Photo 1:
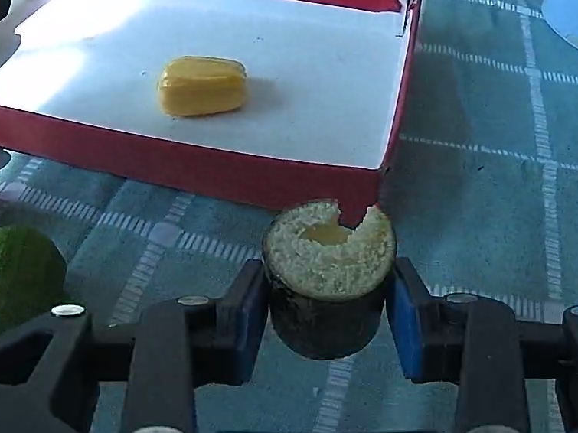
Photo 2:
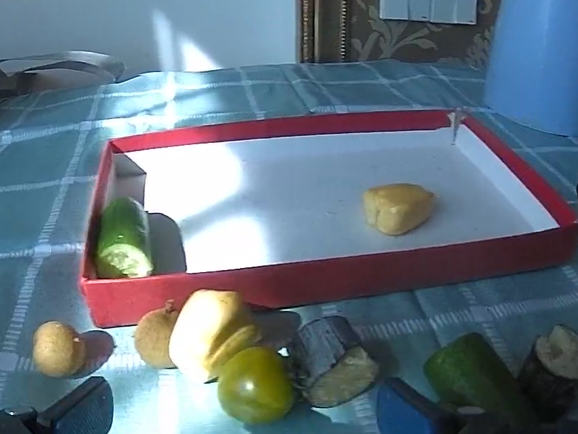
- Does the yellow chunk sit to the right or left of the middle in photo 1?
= left
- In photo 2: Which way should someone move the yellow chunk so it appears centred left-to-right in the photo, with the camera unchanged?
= left
